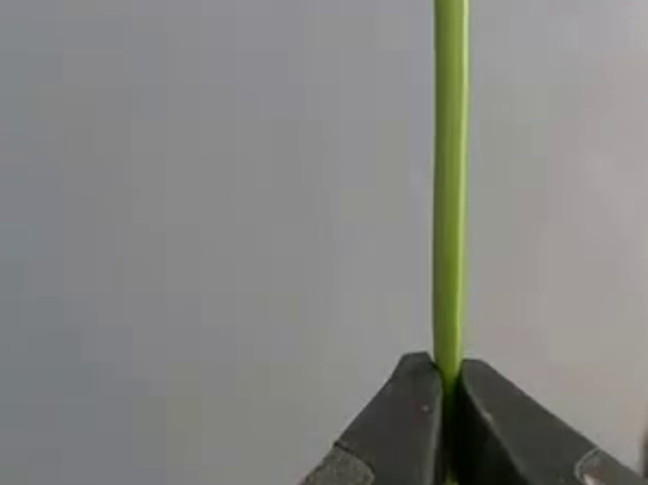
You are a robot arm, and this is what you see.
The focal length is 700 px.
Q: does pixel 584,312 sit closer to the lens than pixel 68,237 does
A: No.
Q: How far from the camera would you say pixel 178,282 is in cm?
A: About 17.2cm.
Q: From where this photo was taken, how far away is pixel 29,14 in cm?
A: About 16.0cm.
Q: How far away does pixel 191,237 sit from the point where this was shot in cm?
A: About 17.5cm.
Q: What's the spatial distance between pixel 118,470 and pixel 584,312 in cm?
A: About 17.0cm.
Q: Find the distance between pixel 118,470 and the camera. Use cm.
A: About 16.0cm.
